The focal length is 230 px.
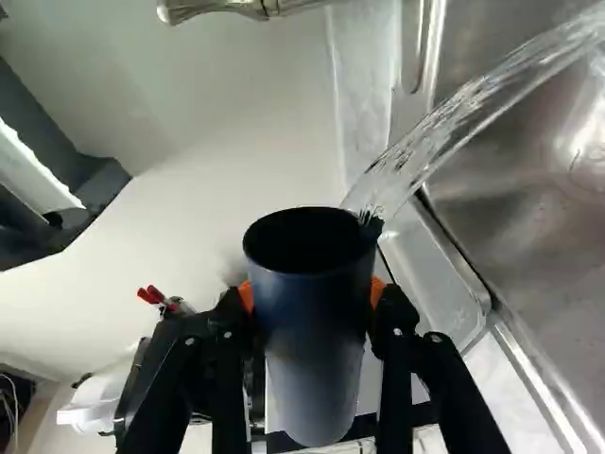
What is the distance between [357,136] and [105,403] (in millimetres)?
902

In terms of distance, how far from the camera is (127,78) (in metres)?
0.354

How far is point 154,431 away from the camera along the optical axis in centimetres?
8.1

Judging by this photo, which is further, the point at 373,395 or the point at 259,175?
the point at 259,175

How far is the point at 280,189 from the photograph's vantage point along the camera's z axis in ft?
1.719

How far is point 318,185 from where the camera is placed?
52.6cm

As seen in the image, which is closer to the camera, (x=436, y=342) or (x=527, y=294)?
(x=436, y=342)

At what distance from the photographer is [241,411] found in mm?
89

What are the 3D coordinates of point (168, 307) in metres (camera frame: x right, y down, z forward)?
(-0.380, 0.190, 0.603)

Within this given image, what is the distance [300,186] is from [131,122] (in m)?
0.330

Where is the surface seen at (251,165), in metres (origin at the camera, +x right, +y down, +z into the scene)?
(-0.125, -0.150, 0.477)

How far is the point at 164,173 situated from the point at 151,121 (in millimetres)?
103

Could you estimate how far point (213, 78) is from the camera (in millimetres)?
367

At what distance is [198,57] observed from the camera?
0.346 m

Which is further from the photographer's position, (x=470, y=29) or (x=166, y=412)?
(x=470, y=29)

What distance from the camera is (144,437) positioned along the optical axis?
80 mm

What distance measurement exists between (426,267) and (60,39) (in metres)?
0.670

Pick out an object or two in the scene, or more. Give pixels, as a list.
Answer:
- dark blue cup (312, 331)
